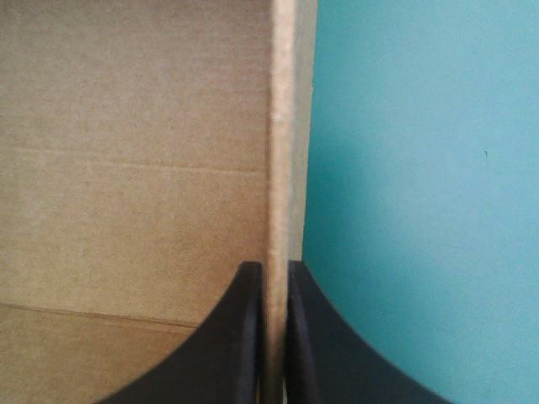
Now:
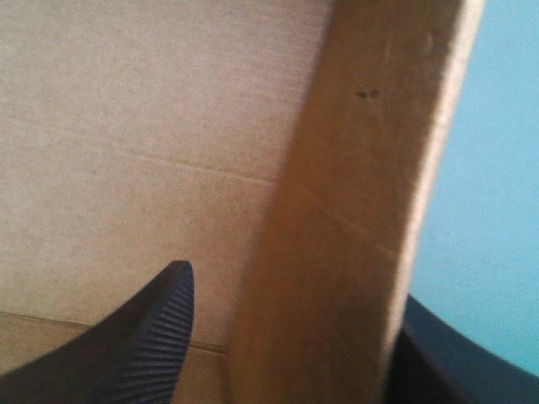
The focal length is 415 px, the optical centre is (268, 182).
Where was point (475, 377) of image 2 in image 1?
on the gripper
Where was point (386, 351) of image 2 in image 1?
on the gripper
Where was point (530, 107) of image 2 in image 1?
[425, 204]
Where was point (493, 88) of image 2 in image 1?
[398, 191]
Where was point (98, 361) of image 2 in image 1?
on the gripper
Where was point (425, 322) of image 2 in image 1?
on the gripper
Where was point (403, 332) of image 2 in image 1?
on the gripper
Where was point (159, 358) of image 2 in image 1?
on the gripper
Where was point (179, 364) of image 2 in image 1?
on the gripper
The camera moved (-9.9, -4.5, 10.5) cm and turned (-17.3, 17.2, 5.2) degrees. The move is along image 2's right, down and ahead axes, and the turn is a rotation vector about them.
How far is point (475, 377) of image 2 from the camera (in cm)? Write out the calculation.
Match in image 1: it moves with the camera, so can't triangulate
Estimated depth: about 6.8 cm
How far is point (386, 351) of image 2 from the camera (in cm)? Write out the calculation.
Match in image 1: it moves with the camera, so can't triangulate
Estimated depth: about 8.7 cm
